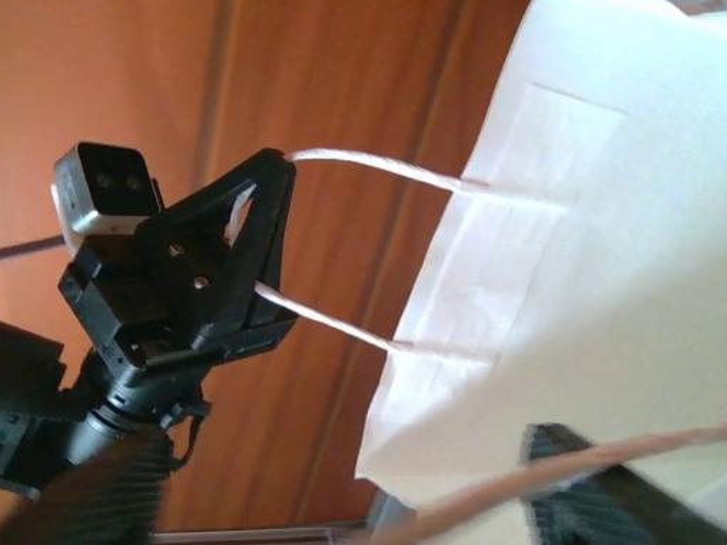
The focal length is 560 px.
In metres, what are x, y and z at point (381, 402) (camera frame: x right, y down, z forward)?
(0.008, 0.057, 0.248)

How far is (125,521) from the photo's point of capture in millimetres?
79

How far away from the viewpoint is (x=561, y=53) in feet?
0.548

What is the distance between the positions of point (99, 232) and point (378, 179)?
1.131ft

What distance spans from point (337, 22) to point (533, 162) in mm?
353

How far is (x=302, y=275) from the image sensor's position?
60.5cm

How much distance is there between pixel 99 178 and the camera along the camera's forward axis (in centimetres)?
27.2

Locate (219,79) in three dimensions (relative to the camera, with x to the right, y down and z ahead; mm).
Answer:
(-126, -169, 480)

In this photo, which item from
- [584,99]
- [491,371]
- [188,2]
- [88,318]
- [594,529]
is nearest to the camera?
[594,529]

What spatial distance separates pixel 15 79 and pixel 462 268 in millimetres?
410

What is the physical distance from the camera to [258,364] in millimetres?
648

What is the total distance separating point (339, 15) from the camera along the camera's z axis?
19.09 inches

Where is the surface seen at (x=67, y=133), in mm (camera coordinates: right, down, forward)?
(-253, -119, 461)

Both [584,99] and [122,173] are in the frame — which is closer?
[584,99]

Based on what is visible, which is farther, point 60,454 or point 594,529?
point 60,454

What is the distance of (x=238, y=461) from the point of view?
0.716m

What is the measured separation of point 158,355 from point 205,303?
2.9 centimetres

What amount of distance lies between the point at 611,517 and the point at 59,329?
0.581 m

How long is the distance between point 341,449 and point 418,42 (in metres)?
0.527

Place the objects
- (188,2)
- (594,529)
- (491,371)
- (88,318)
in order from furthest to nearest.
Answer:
(188,2)
(491,371)
(88,318)
(594,529)

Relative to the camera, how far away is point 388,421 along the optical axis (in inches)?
9.93

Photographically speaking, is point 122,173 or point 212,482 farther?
point 212,482

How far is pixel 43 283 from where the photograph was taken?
0.515 meters
